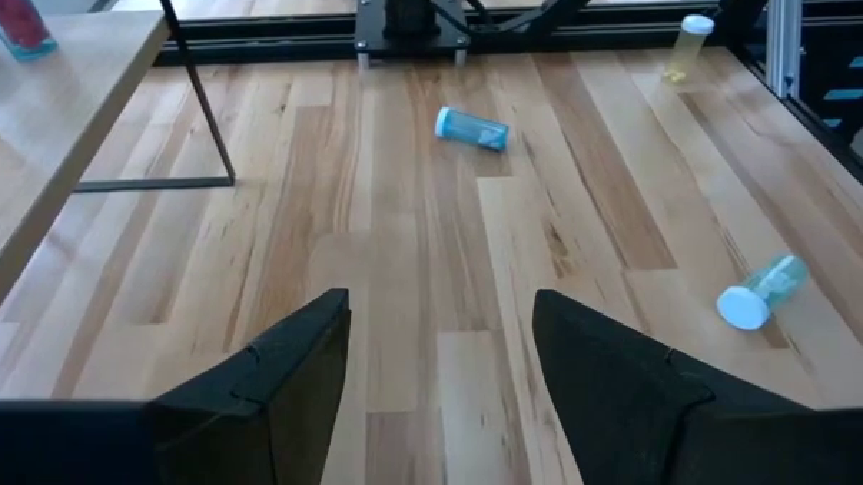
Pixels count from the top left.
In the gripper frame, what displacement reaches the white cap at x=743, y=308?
right 19.8 cm / down 8.7 cm / forward 15.7 cm
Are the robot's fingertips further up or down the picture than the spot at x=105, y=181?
down
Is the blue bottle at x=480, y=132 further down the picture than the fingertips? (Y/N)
N
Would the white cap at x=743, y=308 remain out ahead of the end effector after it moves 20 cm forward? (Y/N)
N
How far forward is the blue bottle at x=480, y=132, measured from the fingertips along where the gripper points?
31.9 cm
